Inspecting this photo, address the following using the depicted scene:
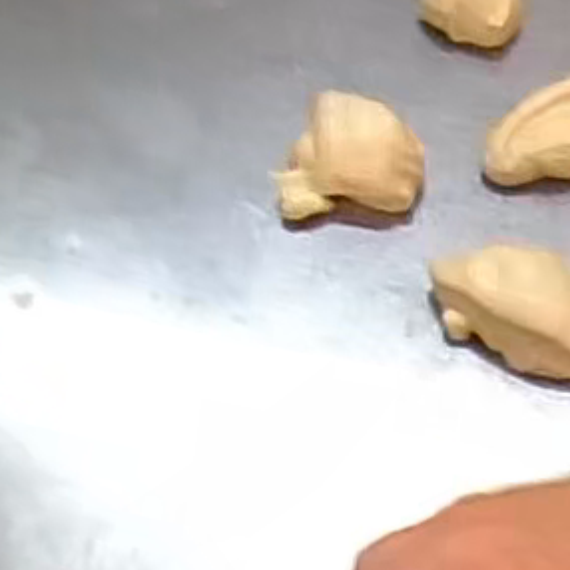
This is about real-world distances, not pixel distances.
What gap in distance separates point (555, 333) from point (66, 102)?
282mm

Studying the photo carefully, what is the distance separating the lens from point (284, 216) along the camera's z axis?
59.4 cm

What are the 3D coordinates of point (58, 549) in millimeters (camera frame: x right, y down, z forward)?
(-92, 109, 518)

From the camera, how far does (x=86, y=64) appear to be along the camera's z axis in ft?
2.17

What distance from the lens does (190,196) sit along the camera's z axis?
613mm

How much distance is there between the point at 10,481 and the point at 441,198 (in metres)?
0.23

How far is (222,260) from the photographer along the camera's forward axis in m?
0.59

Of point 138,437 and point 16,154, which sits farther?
point 16,154

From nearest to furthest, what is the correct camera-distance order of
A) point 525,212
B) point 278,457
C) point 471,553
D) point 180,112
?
point 471,553
point 278,457
point 525,212
point 180,112

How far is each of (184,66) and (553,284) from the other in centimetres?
23.9

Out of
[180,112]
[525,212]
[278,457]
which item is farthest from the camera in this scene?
[180,112]

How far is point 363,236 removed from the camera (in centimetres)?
58.5

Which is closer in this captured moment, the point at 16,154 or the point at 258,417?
the point at 258,417

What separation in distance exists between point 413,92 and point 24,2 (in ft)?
0.70

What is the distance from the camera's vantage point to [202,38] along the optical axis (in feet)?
2.19

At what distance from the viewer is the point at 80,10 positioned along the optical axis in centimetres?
67.7

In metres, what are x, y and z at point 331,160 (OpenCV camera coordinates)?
(0.022, -0.057, 0.576)

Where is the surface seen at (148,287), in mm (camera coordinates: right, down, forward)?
(-62, 2, 582)

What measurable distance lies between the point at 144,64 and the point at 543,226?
228mm

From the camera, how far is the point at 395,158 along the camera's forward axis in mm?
580

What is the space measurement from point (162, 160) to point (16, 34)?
0.12 metres

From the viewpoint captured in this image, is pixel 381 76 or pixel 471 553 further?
pixel 381 76

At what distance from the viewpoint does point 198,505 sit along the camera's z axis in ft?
1.71
